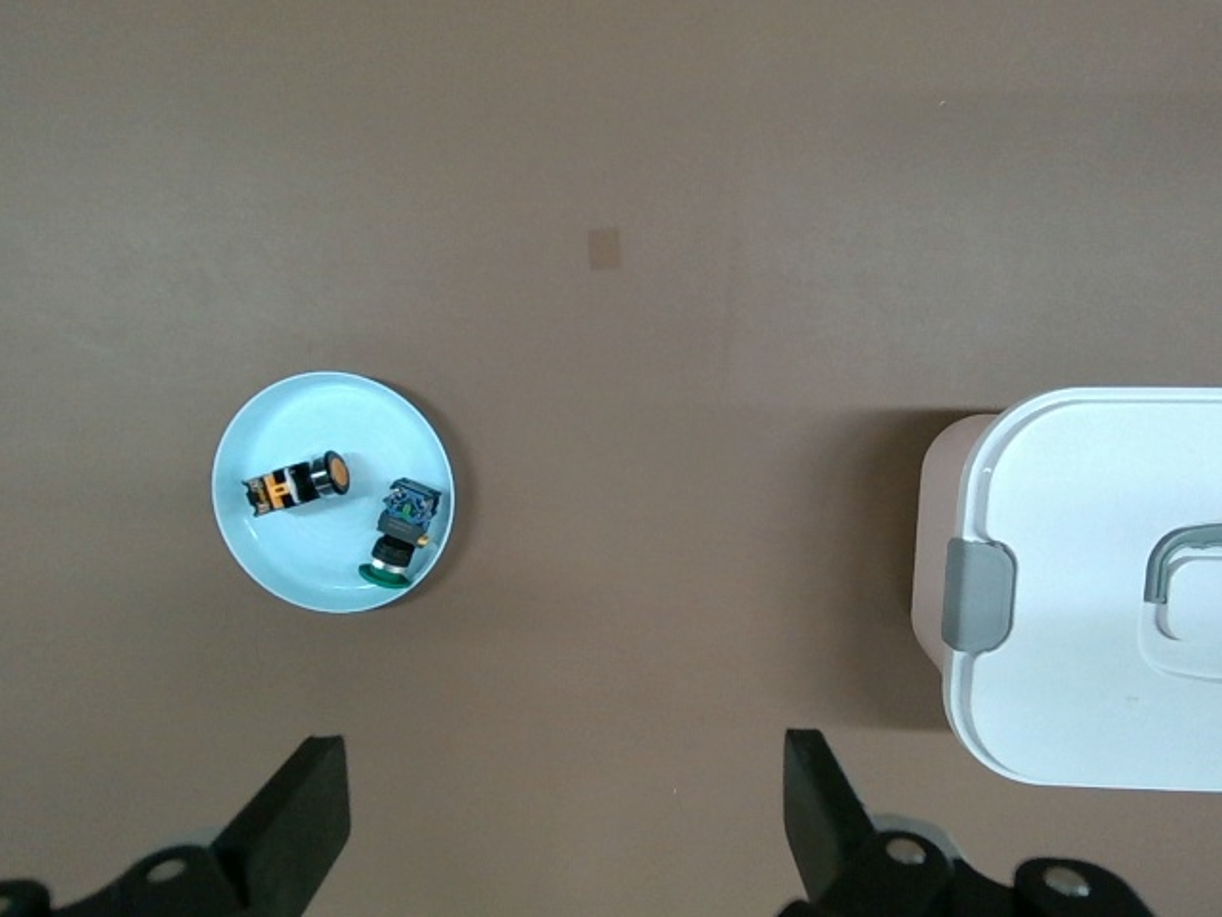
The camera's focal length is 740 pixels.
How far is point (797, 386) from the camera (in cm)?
56.0
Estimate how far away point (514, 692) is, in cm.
59.3
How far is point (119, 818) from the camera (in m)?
0.612
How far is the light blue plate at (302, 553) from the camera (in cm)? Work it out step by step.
Physical size ≈ 18.4 cm
Edge pixels: (212, 492), (453, 492)
Size in pixels = 453 − 212 = 241 px
Depth = focal length × physical size ÷ size in pixels = 740 × 18.4 ÷ 241 = 56.5 cm
